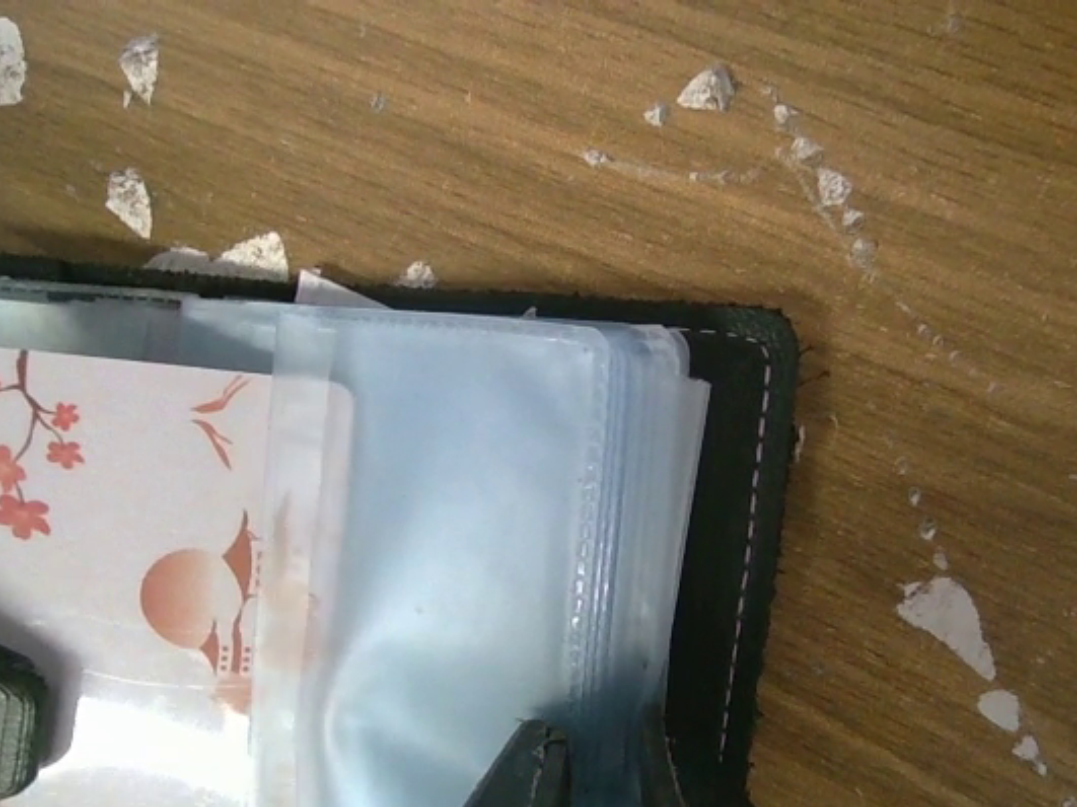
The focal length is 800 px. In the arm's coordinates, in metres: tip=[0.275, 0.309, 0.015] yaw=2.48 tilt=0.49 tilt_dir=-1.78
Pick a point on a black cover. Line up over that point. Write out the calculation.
Black cover: pixel (733, 509)
Where the gripper would land: (607, 762)
Error right in the image ≈ 0.014 m
Error up in the image ≈ 0.030 m
Image right, in the arm's axes = (cos(yaw), sin(yaw)) = (cos(2.48), sin(2.48)) = (-0.789, 0.614)
Image up, in the arm's axes = (-sin(yaw), cos(yaw)) = (-0.614, -0.789)
Move = error right × image right + error up × image up = 0.014 × (-0.789, 0.614) + 0.030 × (-0.614, -0.789) = (-0.029, -0.015) m
Target = tip + move = (0.275, 0.309) + (-0.029, -0.015) = (0.246, 0.294) m
Distance to move = √((-0.029)² + (-0.015)²) = 0.033 m
Lined up before the move (within 0.02 m)? 0.033 ≥ 0.02, so no
